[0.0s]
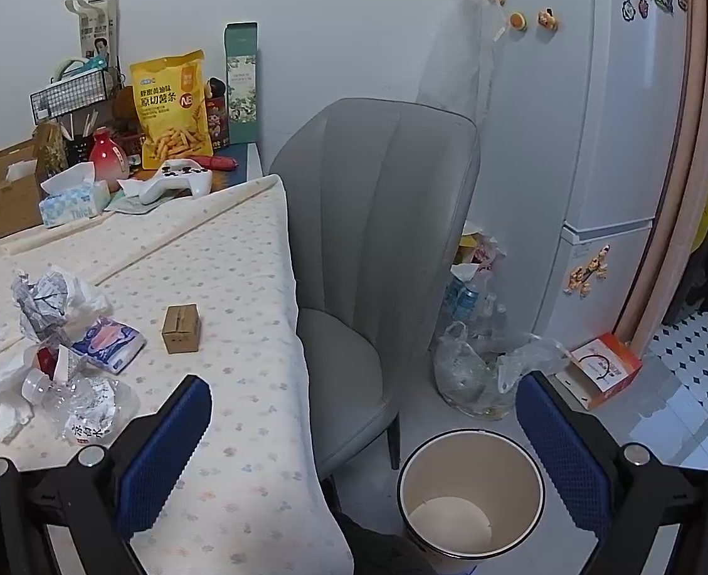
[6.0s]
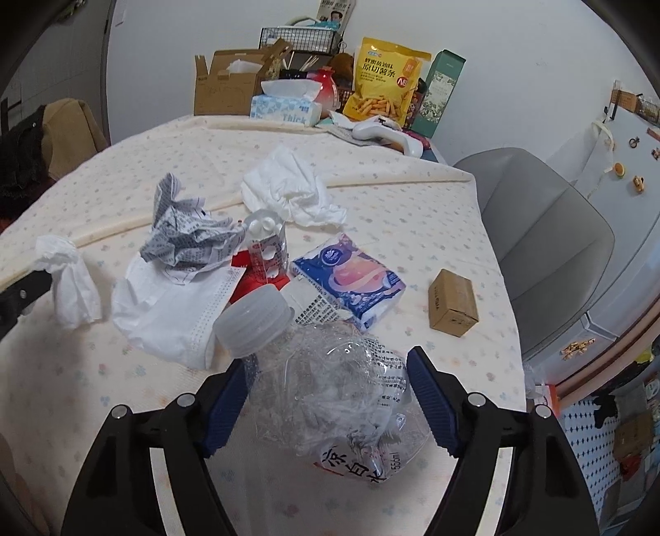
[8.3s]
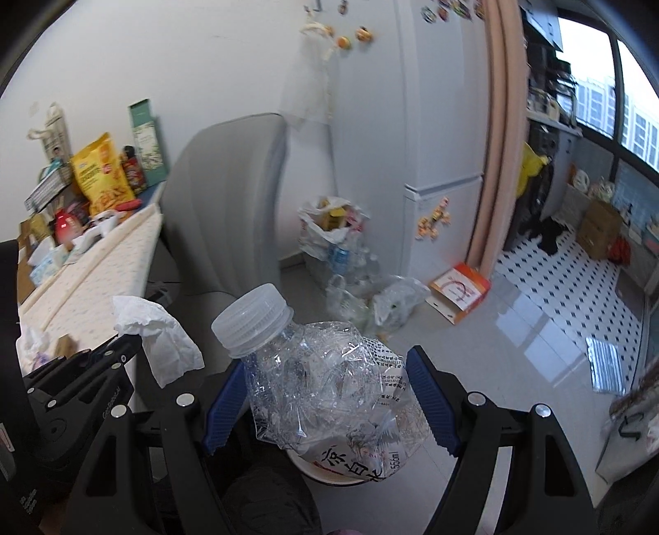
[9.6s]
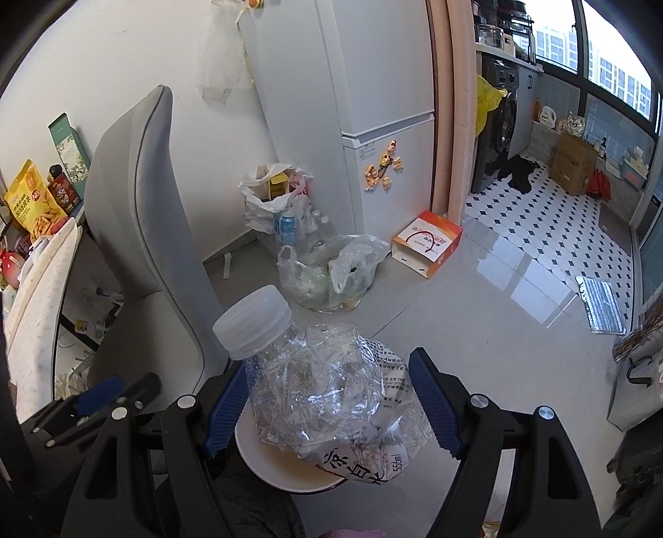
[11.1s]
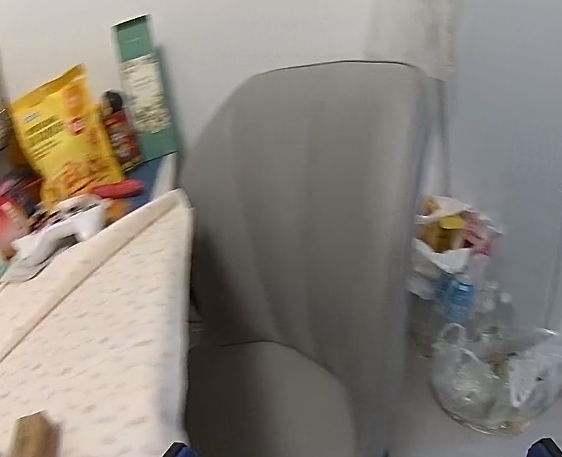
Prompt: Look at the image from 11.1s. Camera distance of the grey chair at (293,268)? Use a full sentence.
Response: The grey chair at (293,268) lies at roughly 25.2 in from the camera.

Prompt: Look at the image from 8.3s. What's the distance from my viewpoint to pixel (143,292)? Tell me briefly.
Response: Pixel (143,292) lies at roughly 12.7 in from the camera.

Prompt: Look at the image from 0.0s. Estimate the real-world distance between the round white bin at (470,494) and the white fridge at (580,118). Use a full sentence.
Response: The straight-line distance between the round white bin at (470,494) and the white fridge at (580,118) is 35.8 in.

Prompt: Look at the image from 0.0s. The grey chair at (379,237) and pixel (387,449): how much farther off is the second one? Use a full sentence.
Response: The depth offset of pixel (387,449) relative to the grey chair at (379,237) is 13.0 in.

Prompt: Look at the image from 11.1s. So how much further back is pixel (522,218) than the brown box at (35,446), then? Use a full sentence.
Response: Taking the brown box at (35,446) as the reference, pixel (522,218) is farther away by 25.9 in.

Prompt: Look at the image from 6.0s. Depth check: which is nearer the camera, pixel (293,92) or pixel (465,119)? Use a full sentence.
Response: Looking at pixel (293,92) and pixel (465,119), what sits nearer the lens is pixel (293,92).

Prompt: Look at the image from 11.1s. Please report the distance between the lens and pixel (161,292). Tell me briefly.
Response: The distance from the camera to pixel (161,292) is 16.3 in.

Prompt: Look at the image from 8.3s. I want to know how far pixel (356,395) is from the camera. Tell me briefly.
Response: Pixel (356,395) has a depth from the camera of 4.0 in.

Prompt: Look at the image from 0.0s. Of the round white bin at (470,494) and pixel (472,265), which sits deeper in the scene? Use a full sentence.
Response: Seen from the camera, of the round white bin at (470,494) and pixel (472,265) the further one is pixel (472,265).

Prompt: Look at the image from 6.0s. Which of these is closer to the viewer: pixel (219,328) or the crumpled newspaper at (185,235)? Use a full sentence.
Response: Of the crumpled newspaper at (185,235) and pixel (219,328), the one nearer the lens is pixel (219,328).

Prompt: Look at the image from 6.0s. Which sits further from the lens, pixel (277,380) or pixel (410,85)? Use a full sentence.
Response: Ranking pixel (410,85) and pixel (277,380) by depth, the farther comes out as pixel (410,85).

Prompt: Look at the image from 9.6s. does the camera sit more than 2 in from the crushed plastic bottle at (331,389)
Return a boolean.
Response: True

